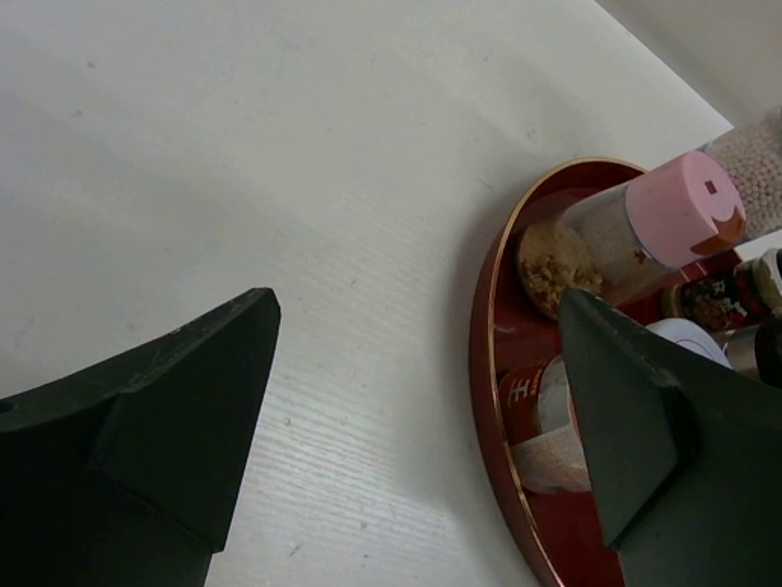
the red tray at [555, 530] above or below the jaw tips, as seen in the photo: below
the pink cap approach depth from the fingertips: 9.1 cm
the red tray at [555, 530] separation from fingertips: 19.1 cm
